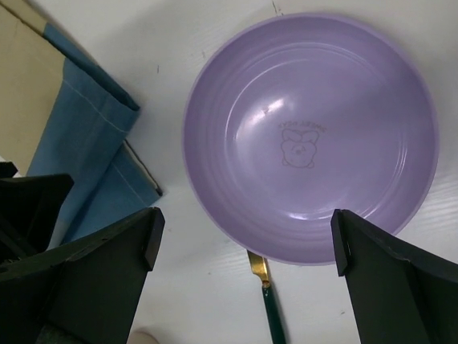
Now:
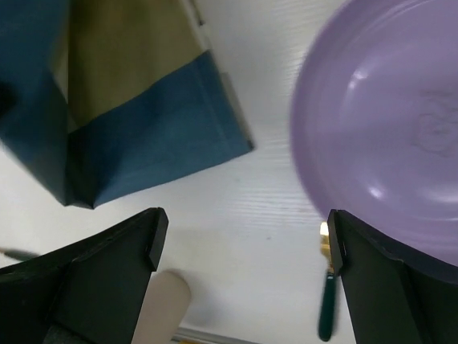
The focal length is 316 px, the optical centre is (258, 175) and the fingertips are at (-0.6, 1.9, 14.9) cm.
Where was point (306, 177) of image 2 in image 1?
[214, 214]
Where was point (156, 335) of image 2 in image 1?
out of view
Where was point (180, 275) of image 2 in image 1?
[147, 332]
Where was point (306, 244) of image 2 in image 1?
[239, 270]
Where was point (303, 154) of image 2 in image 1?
[204, 193]
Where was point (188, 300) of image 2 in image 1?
out of view
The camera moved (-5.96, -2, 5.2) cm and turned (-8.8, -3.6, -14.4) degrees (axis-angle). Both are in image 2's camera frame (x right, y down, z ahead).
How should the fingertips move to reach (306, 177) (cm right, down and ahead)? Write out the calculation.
In image 1: (214, 214)
Lens distortion: small
With the camera's turn undone = (214, 214) rotated by (8.8, 3.6, 14.4) degrees = (232, 156)
Parallax in x = 232 − 306 = -74 px
Pixels from centre = 232 − 258 = -26 px
Depth = (focal length × move right − pixels from centre × move ahead) / parallax = (316 × (-5.96) − (-26) × 5.2) / (-74) = (-1883.36 − (-135.2)) / (-74) = -1748.16 / (-74) = 23.6 cm
Right of the camera = (x − centre x) × depth / focal length = (306 − 258) × 23.6 / 316 = 3.6 cm
Down from the camera = (y − centre y) × depth / focal length = (177 − 175) × 23.6 / 316 = 0.1 cm
From the fingertips = (right, down, depth) − fingertips = (3.6, 0.1, 23.6) − (-0.6, 1.9, 14.9) = (4.2, -1.8, 8.7) cm
Between the fingers? no
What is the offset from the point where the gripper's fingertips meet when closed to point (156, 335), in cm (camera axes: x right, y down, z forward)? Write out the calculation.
In image 1: out of view, so can't triangulate
Depth by eye ≈ 31.5 cm
Right of the camera ≈ -10.3 cm
Down from the camera ≈ 16.1 cm
From the fingertips = (right, down, depth) − fingertips = (-10.3, 16.1, 31.5) − (-0.6, 1.9, 14.9) = (-9.7, 14.2, 16.6) cm
Between the fingers? no
